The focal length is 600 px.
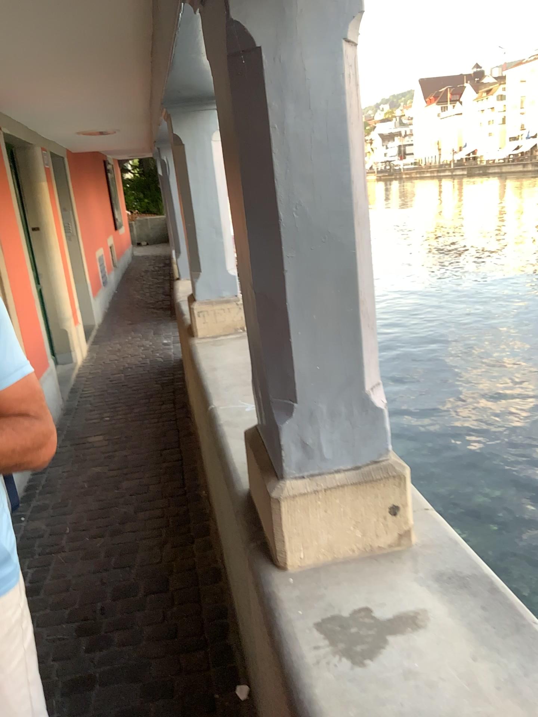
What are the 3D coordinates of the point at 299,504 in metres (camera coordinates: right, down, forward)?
(0.06, 0.28, 1.15)

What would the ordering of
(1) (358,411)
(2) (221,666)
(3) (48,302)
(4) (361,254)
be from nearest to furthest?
(4) (361,254) → (1) (358,411) → (2) (221,666) → (3) (48,302)

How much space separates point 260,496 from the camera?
1235mm

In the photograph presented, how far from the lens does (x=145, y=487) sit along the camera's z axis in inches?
121

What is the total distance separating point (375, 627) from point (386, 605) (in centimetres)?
6

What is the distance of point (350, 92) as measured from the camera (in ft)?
3.27

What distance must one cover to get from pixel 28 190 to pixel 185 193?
1.86 m

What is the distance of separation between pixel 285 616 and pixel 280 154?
0.80 meters

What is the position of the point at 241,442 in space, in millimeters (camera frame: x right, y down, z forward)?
(-84, 250, 1741)

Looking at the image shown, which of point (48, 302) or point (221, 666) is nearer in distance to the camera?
point (221, 666)

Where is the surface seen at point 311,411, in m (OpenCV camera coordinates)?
(0.08, 0.10, 1.13)

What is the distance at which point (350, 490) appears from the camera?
45.5 inches

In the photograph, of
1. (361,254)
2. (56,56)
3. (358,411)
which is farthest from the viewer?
(56,56)

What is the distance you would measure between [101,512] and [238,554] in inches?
58.6

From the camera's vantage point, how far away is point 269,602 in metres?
1.11

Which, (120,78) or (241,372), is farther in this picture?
(120,78)

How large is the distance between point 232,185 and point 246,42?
0.84 ft

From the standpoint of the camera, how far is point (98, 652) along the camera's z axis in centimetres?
198

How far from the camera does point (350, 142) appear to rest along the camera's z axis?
102 cm

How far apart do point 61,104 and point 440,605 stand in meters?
3.82

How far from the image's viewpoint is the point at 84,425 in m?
4.02

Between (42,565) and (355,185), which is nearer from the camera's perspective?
(355,185)

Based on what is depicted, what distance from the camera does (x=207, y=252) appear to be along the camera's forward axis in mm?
3078
